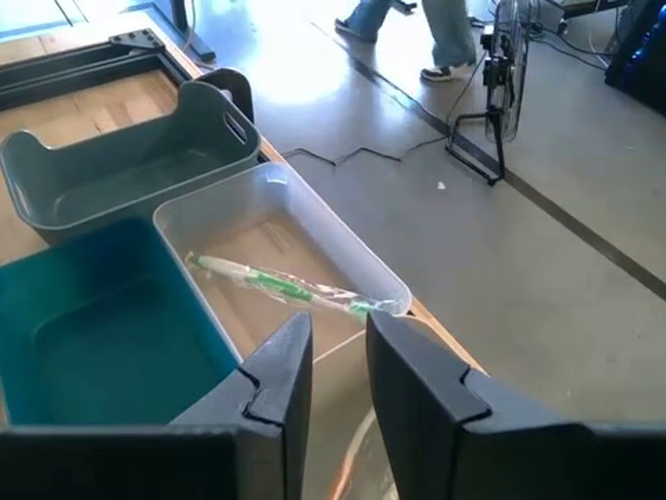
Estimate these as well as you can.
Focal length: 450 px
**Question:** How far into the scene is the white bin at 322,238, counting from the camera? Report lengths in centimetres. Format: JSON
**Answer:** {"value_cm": 38.8}

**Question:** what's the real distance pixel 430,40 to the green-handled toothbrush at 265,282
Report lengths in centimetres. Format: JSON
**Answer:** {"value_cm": 265.9}

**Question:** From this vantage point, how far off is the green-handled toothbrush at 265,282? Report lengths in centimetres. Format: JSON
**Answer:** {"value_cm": 36.8}

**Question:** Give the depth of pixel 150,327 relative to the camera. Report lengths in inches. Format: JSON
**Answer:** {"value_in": 14.0}

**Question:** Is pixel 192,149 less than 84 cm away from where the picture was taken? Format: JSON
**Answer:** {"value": true}

